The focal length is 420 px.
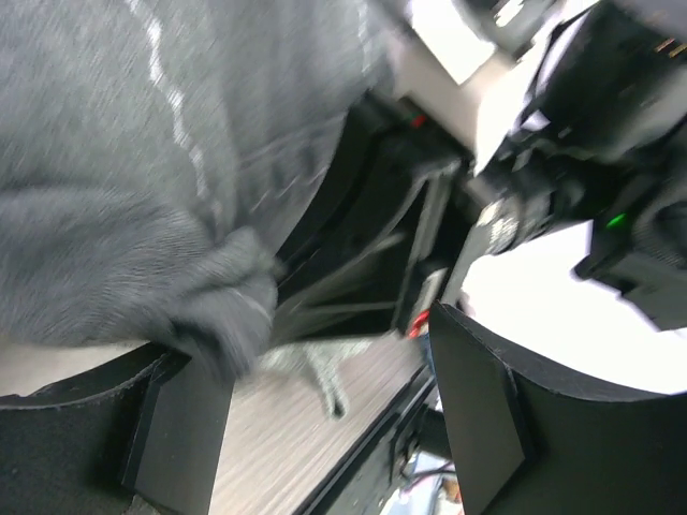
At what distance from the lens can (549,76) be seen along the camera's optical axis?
0.586 feet

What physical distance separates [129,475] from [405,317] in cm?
14.2

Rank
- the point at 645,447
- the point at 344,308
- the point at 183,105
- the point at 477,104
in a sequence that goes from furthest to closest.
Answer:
1. the point at 344,308
2. the point at 183,105
3. the point at 477,104
4. the point at 645,447

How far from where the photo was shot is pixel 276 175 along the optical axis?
22.5 cm

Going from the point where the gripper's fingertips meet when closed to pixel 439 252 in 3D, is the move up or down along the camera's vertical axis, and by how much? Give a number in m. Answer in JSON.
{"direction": "up", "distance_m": 0.021}

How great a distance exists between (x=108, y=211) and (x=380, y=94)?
11.1 cm

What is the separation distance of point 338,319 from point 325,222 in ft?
0.171

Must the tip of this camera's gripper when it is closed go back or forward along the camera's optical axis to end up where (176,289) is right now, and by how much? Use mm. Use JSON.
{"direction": "back", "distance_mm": 29}

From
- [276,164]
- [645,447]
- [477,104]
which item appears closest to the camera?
[645,447]

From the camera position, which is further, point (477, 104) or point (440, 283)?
point (440, 283)

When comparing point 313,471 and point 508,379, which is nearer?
point 508,379

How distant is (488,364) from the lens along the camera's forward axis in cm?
9.2

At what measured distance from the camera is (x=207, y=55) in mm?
173

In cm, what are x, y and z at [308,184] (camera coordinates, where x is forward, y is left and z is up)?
(25.0, 2.1, 4.5)

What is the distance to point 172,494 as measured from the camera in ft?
0.290

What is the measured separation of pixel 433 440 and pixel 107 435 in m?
0.556

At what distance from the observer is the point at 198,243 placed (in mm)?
142

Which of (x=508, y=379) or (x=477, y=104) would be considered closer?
(x=508, y=379)

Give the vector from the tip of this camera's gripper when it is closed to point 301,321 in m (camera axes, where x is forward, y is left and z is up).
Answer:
(0.044, 0.017, -0.010)

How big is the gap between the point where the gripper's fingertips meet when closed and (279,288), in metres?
0.040

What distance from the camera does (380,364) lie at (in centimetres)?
42.9

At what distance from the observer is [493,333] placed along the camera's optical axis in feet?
0.364

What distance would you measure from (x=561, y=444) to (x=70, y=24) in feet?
0.539

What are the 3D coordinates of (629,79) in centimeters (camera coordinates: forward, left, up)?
(15.5, -10.6, 6.7)

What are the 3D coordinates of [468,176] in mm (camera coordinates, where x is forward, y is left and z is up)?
(149, -44, 30)

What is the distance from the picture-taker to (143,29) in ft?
0.480

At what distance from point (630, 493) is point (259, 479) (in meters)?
0.248
